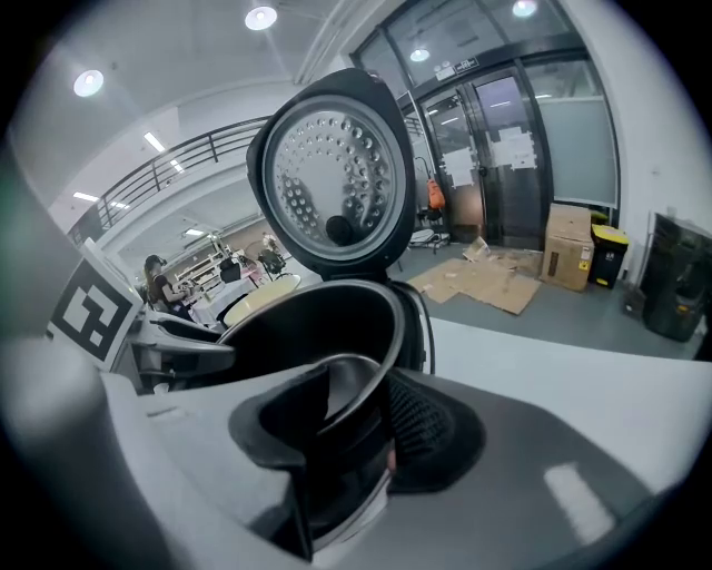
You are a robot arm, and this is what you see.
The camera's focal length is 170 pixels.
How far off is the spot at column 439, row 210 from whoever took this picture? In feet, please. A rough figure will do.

8 feet

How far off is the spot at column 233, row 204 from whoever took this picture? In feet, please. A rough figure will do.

11 feet

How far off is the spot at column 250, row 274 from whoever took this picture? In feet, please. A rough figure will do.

15 feet

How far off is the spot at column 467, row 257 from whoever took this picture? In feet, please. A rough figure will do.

7 feet

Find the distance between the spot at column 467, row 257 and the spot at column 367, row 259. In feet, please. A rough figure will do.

8 feet

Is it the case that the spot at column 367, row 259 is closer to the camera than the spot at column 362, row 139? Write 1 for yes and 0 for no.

0

